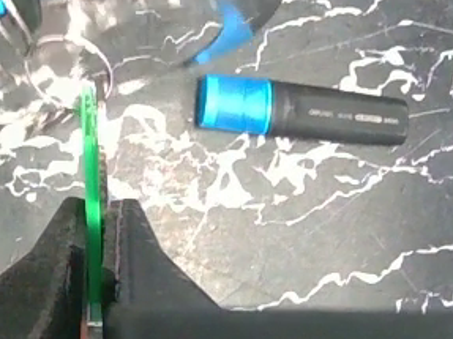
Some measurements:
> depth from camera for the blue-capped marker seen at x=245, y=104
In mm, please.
approximately 327 millimeters
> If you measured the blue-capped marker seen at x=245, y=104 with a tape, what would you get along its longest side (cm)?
approximately 10.7 centimeters
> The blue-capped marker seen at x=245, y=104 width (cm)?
approximately 2.5 centimeters
